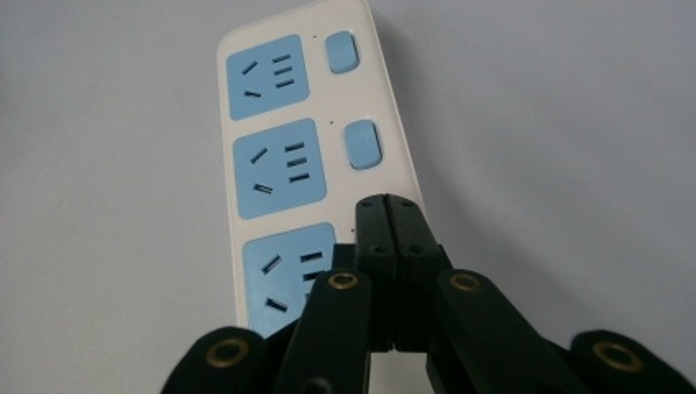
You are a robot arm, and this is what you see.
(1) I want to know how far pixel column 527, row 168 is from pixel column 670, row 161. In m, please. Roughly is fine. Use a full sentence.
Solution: From pixel column 527, row 168 to pixel column 670, row 161 it is 0.05 m.
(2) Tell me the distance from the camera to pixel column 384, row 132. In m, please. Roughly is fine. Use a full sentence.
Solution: In camera coordinates, pixel column 384, row 132 has a depth of 0.13 m.
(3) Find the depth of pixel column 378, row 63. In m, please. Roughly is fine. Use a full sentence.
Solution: The picture puts pixel column 378, row 63 at a depth of 0.14 m.
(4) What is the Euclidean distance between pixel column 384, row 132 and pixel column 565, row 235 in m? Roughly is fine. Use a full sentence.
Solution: From pixel column 384, row 132 to pixel column 565, row 235 it is 0.08 m.
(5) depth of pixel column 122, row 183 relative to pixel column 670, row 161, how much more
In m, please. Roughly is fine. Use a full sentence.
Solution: Subtracting the depth of pixel column 670, row 161 from that of pixel column 122, row 183 gives 0.06 m.
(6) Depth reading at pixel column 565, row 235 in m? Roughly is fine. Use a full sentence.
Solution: Pixel column 565, row 235 appears at a camera distance of 0.13 m.
